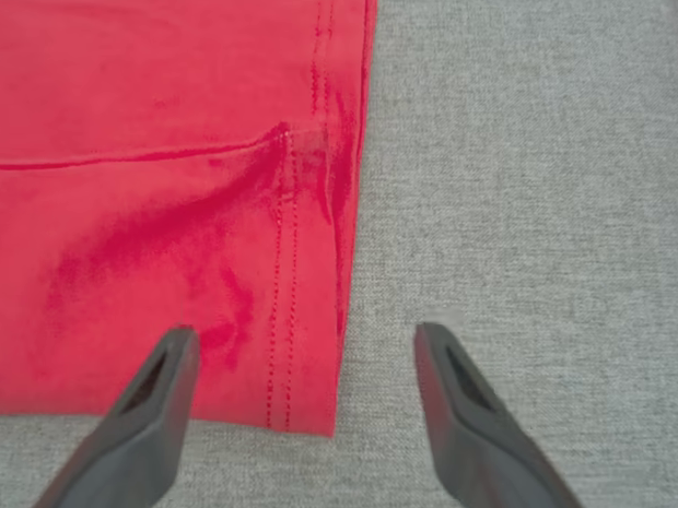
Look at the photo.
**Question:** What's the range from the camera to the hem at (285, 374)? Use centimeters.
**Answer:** Around 15.0 cm

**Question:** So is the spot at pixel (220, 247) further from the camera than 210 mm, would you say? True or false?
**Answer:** False

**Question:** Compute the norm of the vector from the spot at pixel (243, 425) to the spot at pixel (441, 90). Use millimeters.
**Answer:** Around 137 mm

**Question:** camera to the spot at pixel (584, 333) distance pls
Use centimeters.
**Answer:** Around 16.9 cm

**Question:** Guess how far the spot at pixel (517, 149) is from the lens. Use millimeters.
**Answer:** Around 194 mm

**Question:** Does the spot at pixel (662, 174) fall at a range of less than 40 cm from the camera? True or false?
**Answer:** True

